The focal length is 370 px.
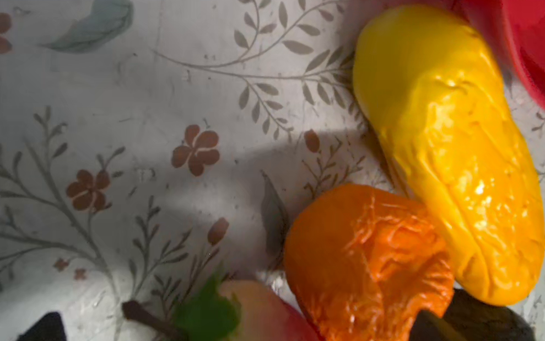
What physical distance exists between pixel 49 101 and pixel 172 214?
2.03 inches

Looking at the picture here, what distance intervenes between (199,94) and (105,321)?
0.076 m

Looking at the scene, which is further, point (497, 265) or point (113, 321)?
point (497, 265)

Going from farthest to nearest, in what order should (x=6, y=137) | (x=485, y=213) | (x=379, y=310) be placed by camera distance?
(x=485, y=213)
(x=379, y=310)
(x=6, y=137)

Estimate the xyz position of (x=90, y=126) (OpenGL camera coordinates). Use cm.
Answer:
(-5.6, 1.3, -10.8)

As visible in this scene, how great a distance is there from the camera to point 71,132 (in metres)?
0.106

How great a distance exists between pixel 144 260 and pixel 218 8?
83 millimetres

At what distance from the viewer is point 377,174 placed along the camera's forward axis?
171 mm

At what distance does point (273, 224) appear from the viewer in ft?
0.488

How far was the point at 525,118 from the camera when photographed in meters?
0.221

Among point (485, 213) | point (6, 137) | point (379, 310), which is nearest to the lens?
point (6, 137)

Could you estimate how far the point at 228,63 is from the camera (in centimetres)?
12.6

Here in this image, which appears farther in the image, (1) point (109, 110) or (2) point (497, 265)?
(2) point (497, 265)

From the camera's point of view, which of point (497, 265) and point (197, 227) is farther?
point (497, 265)

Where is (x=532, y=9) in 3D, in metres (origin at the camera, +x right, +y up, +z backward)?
(0.137, 0.081, -0.203)

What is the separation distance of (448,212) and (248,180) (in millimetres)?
72

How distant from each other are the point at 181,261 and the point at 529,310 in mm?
231

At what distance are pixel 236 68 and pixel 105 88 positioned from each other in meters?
0.045

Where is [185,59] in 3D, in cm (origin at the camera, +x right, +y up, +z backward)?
(-2.9, 3.4, -11.8)

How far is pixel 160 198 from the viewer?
0.124 meters

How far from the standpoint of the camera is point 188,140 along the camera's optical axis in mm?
124

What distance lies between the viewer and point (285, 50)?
0.136 meters

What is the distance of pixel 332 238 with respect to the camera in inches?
4.95
